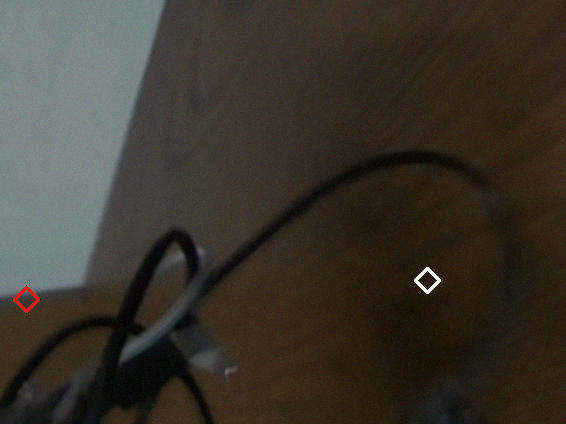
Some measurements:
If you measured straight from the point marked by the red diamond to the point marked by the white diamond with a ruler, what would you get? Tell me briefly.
The distance is about 864 millimetres.
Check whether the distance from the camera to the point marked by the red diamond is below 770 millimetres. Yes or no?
no
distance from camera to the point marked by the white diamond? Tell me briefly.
I'd say 312 millimetres.
